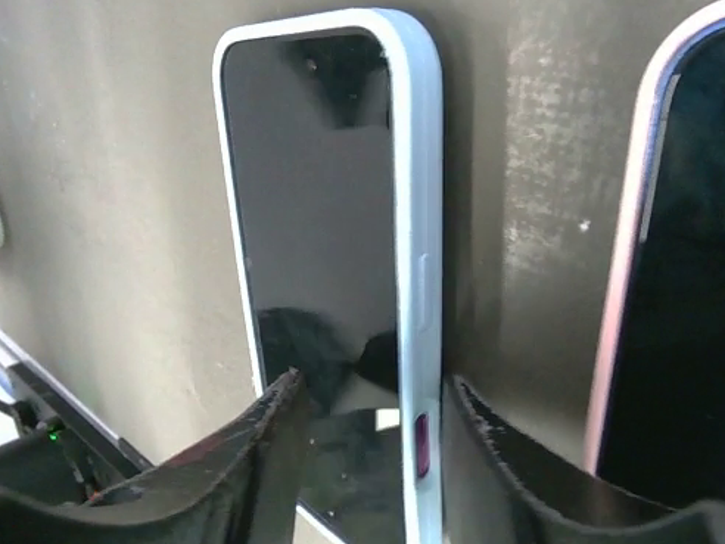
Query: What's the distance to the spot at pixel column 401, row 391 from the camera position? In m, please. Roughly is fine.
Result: about 0.14 m
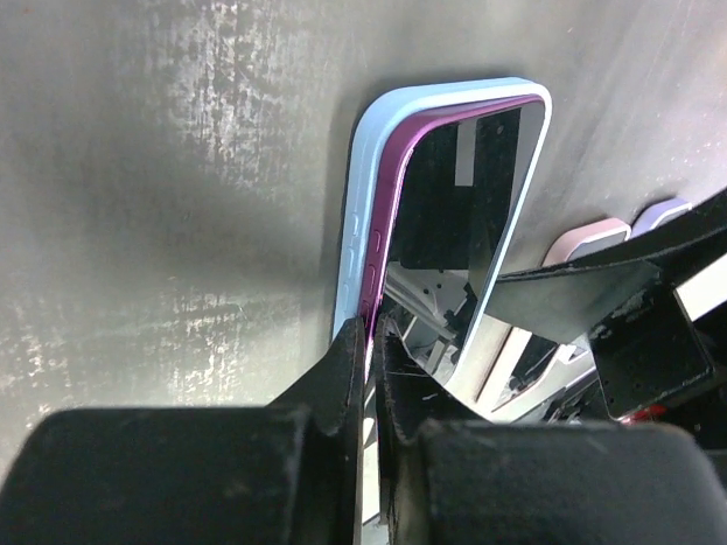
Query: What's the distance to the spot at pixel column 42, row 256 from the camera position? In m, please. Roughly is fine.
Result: about 0.09 m
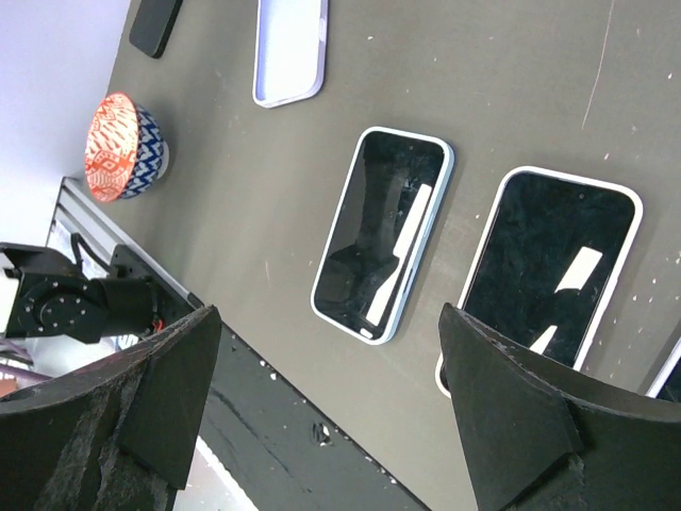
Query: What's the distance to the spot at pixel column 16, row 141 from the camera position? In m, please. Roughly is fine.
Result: about 0.56 m
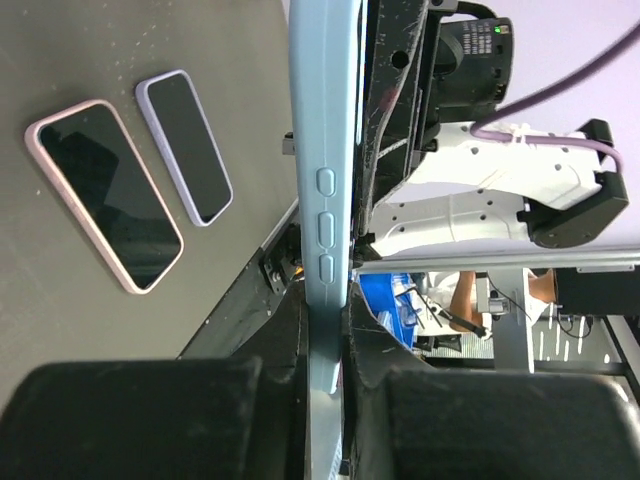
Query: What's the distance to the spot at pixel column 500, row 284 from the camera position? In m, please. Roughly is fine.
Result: about 1.06 m
